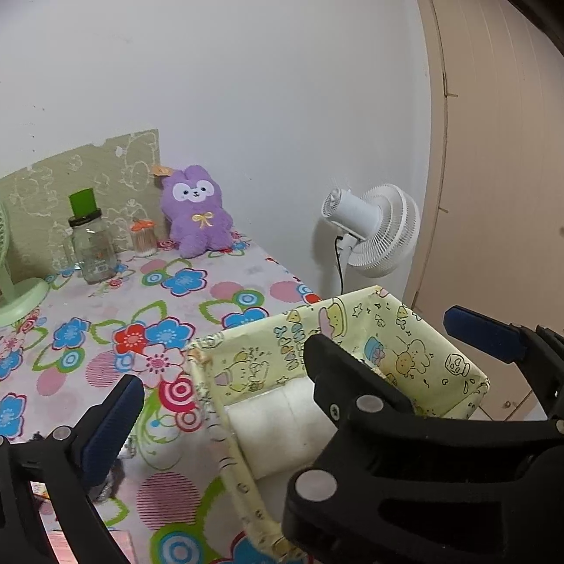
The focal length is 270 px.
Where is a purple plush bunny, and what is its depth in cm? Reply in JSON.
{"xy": [192, 205], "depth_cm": 52.6}
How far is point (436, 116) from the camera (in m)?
0.676
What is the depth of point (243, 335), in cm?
20.8
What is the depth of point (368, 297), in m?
0.247
